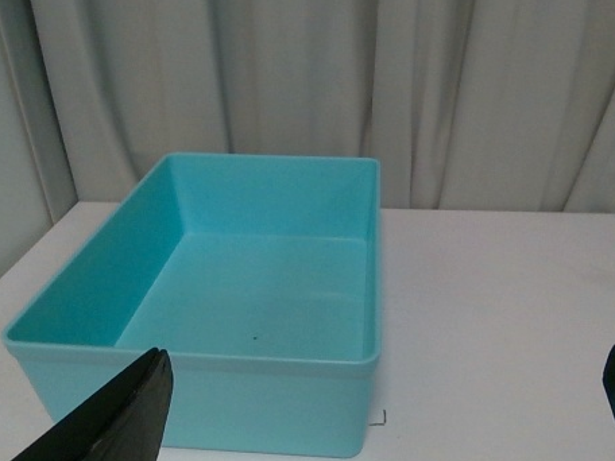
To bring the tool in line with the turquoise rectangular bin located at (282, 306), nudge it left.
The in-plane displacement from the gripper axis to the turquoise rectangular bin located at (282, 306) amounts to 6 cm left and 25 cm down.
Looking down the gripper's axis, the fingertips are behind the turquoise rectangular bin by 34 cm.
